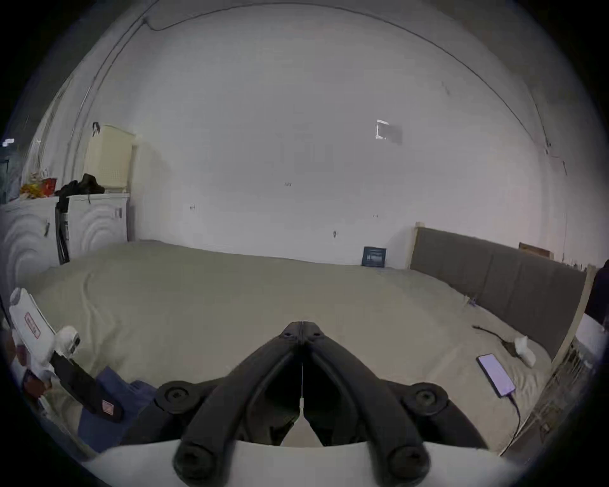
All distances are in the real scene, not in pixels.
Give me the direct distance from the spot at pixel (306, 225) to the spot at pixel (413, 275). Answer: Approximately 73.0 cm.
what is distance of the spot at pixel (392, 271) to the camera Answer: Somewhere near 105.0 cm.
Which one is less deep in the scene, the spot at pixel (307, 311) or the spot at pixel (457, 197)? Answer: The nearer one is the spot at pixel (307, 311).
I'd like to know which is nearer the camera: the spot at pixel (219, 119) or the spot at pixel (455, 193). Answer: The nearer one is the spot at pixel (219, 119).
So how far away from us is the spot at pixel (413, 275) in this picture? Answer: Somewhere near 94.4 cm.
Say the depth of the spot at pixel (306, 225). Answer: Roughly 113.4 cm.
